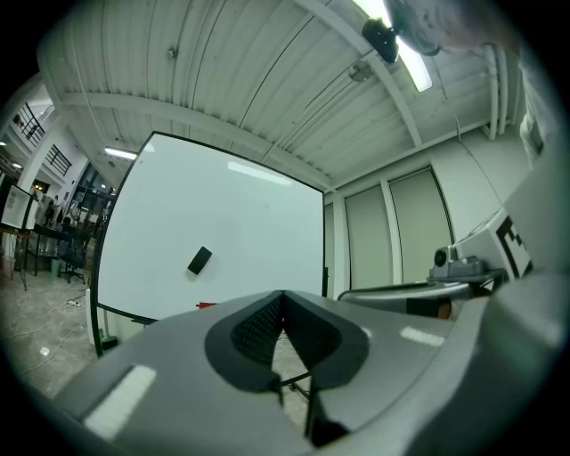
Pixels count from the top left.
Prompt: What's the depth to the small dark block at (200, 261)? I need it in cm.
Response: About 44.1 centimetres.

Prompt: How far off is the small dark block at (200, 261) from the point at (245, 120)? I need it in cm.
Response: 155.2 centimetres or so.

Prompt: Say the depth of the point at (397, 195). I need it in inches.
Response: Close to 60.5 inches.

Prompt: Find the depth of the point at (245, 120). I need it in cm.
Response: About 124.5 centimetres.

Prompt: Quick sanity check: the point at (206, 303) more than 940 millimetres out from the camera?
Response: no

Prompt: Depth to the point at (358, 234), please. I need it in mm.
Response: I'd estimate 1886 millimetres.

